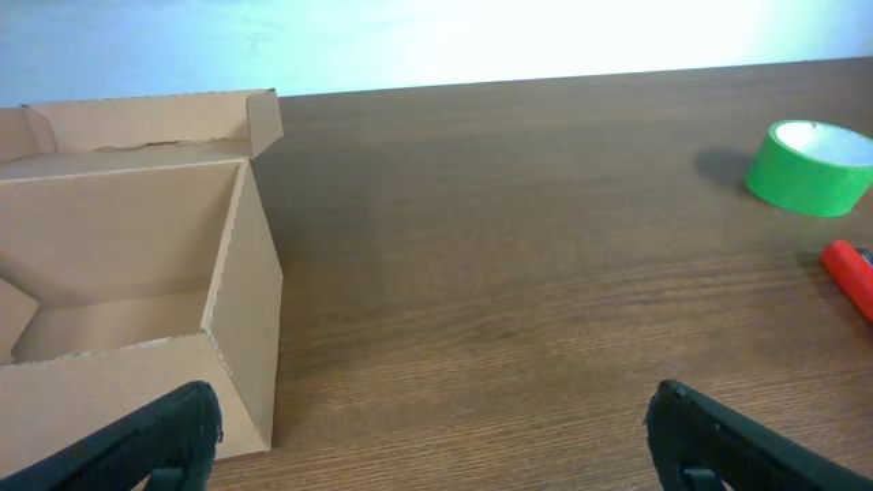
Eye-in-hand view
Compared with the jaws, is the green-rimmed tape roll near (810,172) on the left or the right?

right

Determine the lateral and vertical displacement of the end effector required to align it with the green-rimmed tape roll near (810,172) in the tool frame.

31.8 cm right / 3.5 cm down

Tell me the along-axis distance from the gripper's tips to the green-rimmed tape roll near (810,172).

roughly 29.4 cm

